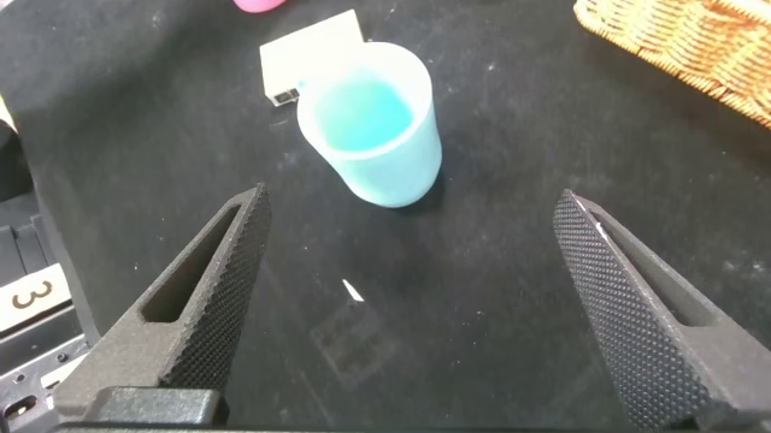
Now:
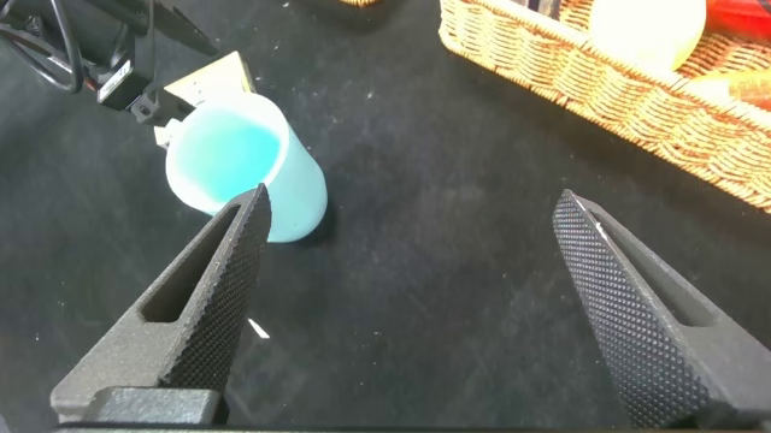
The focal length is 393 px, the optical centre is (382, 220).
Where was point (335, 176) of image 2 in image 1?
[446, 146]
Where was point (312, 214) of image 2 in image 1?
[421, 182]
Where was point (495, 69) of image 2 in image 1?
[639, 51]
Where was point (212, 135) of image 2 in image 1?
[343, 85]
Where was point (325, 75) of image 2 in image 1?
[444, 42]
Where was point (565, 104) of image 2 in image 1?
[721, 95]
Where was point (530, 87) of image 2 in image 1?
[679, 74]
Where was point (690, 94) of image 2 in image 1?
out of view
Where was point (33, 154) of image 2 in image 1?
[144, 94]
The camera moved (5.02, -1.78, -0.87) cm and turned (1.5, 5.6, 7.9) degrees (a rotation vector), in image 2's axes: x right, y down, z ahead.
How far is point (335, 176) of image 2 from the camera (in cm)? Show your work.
In image 1: (446, 146)
Lens distortion: small
With the camera's turn undone = (446, 146) rotated by (-1.5, -5.6, -7.9) degrees = (397, 152)
Parallax in x = 397 - 335 = 62 px
Pixels from centre = 397 - 382 = 15 px
Depth = (focal length * move right - pixels from centre * move ahead) / parallax = (393 * 5.02 - 15 * (-0.87)) / 62 = (1972.86 - (-13.05)) / 62 = 1985.91 / 62 = 32.0 cm
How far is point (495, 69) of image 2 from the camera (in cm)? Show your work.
In image 1: (639, 51)
Lens distortion: small
With the camera's turn undone = (639, 51) rotated by (-1.5, -5.6, -7.9) degrees = (562, 43)
Parallax in x = 562 - 495 = 67 px
Pixels from centre = 562 - 382 = 180 px
Depth = (focal length * move right - pixels from centre * move ahead) / parallax = (393 * 5.02 - 180 * (-0.87)) / 67 = (1972.86 - (-156.6)) / 67 = 2129.46 / 67 = 31.8 cm
